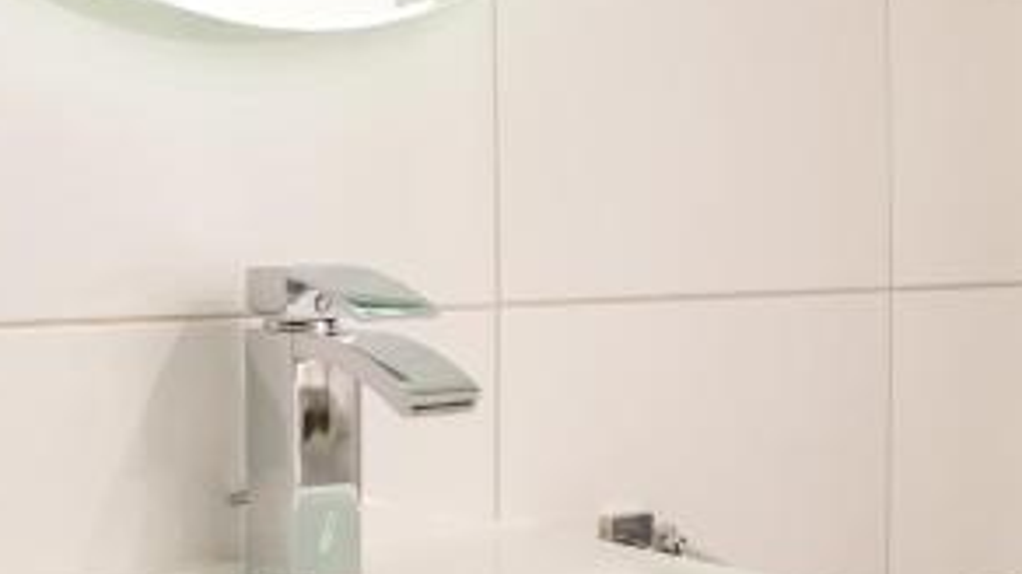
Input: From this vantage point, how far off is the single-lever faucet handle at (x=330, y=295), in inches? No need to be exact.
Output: Roughly 44 inches
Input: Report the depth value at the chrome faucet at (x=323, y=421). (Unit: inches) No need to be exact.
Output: Roughly 45 inches
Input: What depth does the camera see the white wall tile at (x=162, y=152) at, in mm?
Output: Roughly 1176 millimetres
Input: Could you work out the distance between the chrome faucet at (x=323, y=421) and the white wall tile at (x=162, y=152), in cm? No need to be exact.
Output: Roughly 17 centimetres
